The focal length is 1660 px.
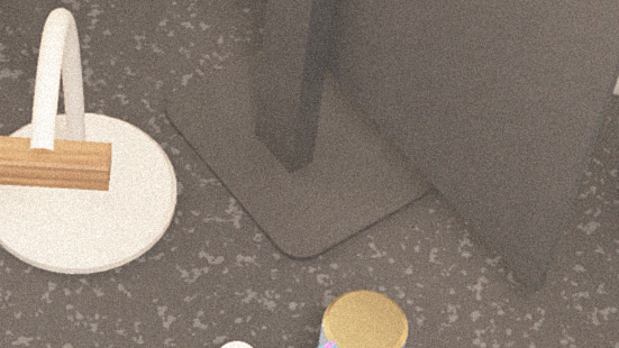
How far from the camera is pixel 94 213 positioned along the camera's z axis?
1.438m

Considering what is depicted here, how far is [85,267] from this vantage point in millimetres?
1409

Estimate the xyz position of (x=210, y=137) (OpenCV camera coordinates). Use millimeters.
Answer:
(-90, -33, 1510)

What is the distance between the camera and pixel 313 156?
1507 millimetres

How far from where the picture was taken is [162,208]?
4.749 ft

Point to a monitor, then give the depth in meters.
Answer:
(431,67), 1.260 meters

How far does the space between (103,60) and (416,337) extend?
1.336ft

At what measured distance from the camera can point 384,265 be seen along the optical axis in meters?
1.453

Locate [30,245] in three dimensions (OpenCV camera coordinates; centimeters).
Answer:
(-23.6, 6.0, 141.3)

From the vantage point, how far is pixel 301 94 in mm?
1406

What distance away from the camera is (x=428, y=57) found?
1257 mm

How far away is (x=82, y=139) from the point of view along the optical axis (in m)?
1.392
